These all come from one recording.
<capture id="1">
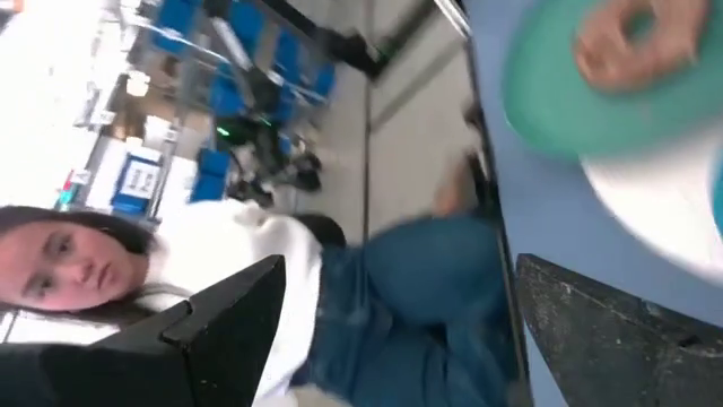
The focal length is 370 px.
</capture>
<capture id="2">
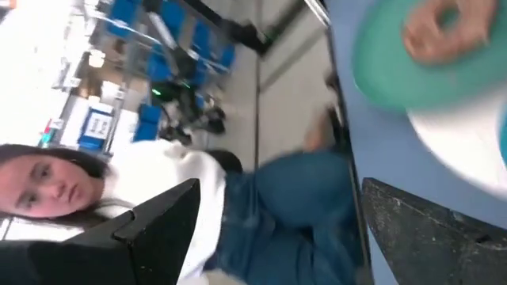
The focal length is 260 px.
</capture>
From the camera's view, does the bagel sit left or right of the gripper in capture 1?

Right

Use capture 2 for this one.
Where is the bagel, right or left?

Right

